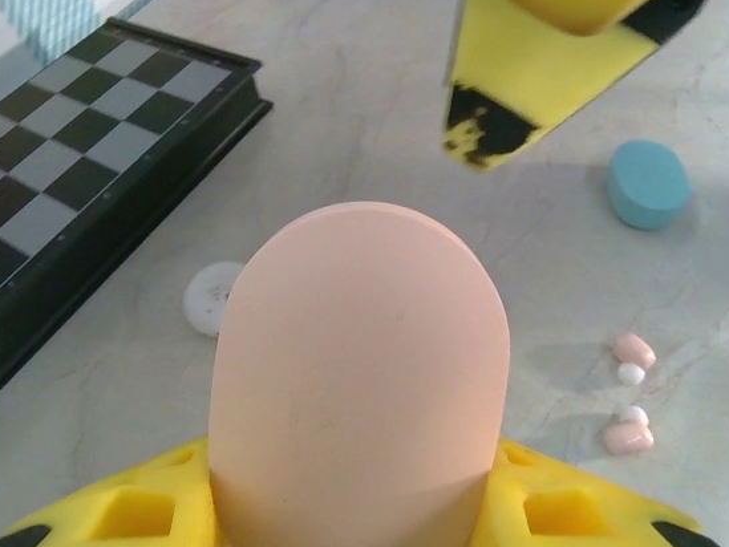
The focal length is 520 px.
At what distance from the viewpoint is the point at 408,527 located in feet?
0.226

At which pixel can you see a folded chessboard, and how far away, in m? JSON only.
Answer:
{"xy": [47, 178], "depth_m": 0.352}

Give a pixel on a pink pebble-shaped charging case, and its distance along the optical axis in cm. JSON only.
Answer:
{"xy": [359, 390], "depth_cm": 6.6}

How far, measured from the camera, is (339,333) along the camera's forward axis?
6.5 centimetres

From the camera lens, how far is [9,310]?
0.985 ft

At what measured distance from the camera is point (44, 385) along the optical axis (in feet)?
1.015

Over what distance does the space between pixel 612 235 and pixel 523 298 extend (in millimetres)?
75

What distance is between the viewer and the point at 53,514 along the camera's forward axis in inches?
2.40

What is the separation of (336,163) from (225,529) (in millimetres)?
341

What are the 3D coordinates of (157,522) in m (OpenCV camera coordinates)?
(-0.027, 0.033, 0.067)

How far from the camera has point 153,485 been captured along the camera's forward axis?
0.224 feet

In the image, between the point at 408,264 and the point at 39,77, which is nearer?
the point at 408,264

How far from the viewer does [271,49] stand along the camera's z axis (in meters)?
0.484

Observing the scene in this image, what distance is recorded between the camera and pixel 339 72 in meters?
0.454

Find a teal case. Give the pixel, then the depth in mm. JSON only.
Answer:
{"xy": [649, 183], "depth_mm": 325}

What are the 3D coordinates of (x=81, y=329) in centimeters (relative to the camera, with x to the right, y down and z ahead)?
(-18.4, 3.7, 33.0)

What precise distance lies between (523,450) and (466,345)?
2.3cm

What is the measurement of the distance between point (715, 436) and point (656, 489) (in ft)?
0.139

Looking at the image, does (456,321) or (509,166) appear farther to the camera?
(509,166)
